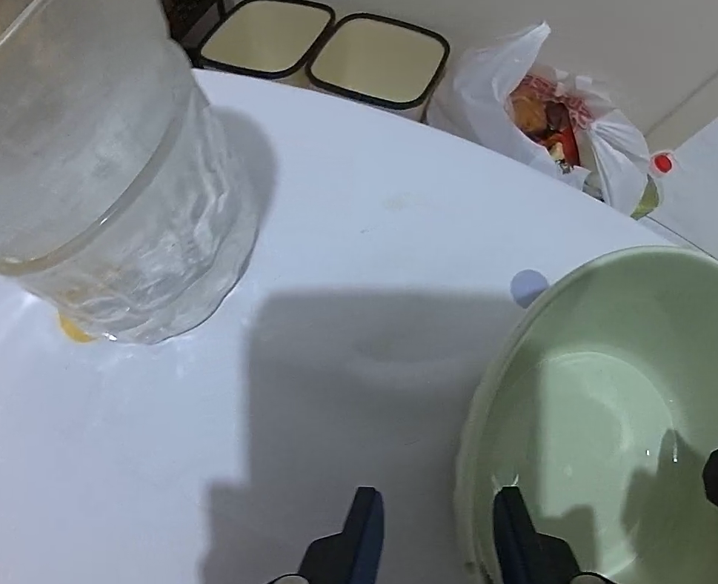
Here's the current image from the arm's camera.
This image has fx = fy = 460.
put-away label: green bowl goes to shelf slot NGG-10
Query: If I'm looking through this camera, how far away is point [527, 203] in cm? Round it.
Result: Roughly 15 cm.
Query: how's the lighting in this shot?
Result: it's lit well enough to see everything, with soft shadows falling across the white tabletop.
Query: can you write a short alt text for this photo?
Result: a gripper's dark fingertips reach over a white table with a green bowl and a clear textured glass container on it.
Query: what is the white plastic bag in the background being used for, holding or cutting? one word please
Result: holding
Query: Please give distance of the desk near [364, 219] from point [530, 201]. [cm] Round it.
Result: Roughly 6 cm.
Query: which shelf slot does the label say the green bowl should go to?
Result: slot NGG-10
